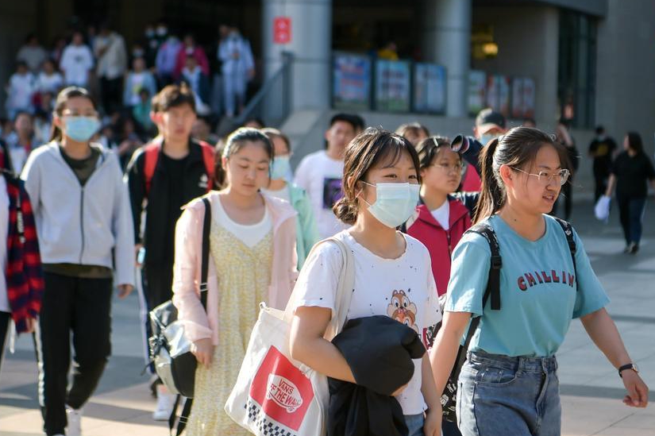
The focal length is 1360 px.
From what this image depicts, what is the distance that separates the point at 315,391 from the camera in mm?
4058

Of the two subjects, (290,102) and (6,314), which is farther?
(290,102)

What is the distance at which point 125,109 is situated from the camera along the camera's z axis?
25.2 meters

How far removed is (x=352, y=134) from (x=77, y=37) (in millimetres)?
17638

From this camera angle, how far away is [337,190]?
929 cm

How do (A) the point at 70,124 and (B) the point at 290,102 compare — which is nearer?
(A) the point at 70,124

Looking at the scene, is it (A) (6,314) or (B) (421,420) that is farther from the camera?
(A) (6,314)

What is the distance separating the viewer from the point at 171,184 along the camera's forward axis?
839cm

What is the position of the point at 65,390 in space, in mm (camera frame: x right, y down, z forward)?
(-1455, 956, 7497)

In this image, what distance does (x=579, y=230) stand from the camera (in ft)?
86.7

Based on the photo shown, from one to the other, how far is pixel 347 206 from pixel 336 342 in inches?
22.2

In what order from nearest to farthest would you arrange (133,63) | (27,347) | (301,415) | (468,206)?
1. (301,415)
2. (468,206)
3. (27,347)
4. (133,63)

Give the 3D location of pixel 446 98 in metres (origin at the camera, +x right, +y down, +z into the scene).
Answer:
(2.85, -2.85, 32.58)

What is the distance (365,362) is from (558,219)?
113cm

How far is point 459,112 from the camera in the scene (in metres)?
32.7

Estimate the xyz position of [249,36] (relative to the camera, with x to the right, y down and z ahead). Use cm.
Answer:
(-245, -569, 4281)

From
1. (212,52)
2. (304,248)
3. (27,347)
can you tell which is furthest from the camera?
(212,52)

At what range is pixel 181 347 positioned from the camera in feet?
18.9

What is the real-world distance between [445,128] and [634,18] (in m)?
18.3

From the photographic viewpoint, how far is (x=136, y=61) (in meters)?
25.1

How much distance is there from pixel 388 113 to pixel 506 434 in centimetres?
2523

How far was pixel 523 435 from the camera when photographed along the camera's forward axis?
14.1 feet

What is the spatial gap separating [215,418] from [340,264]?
6.13ft
